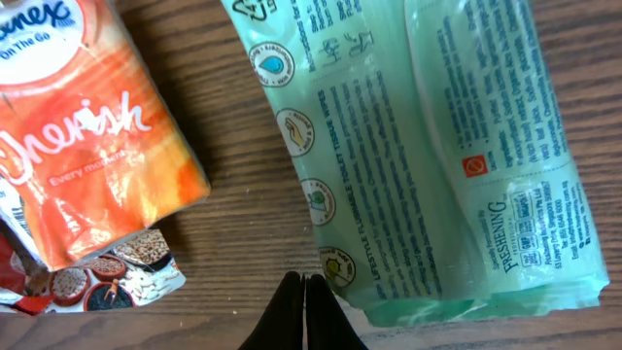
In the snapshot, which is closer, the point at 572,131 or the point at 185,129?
the point at 572,131

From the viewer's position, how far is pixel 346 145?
8.0 centimetres

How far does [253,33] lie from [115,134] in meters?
0.05

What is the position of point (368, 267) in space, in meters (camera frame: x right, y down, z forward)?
(0.016, 0.025, 0.084)

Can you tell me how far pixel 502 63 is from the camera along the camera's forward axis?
2.77 inches

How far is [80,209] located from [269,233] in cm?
6.3

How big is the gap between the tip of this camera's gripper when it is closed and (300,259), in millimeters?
30

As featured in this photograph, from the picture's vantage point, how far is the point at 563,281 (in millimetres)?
80

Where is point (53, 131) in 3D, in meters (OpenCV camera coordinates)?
(-0.071, -0.012, 0.088)

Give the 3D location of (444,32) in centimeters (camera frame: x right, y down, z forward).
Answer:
(3.1, -3.3, 7.2)

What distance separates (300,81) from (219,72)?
0.04m

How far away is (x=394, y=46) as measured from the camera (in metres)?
0.08

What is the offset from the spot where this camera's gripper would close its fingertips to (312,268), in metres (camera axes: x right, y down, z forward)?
(0.002, 0.003, 0.030)

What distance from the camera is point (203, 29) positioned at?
110 millimetres

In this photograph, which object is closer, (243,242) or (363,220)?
(363,220)

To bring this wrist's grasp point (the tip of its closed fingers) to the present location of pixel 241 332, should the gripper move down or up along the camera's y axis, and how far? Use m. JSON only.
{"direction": "down", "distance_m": 0.038}

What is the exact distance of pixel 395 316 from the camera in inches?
3.42

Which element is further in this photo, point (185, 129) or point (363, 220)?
point (185, 129)

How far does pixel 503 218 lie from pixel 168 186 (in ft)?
0.31

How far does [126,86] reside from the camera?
0.310 feet

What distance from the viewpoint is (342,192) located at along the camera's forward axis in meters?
0.08

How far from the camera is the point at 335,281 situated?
3.39 inches

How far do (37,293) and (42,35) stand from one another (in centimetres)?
9.6

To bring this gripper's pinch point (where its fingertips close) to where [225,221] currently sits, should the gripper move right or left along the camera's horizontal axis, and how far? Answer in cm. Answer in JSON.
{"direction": "left", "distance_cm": 3.3}
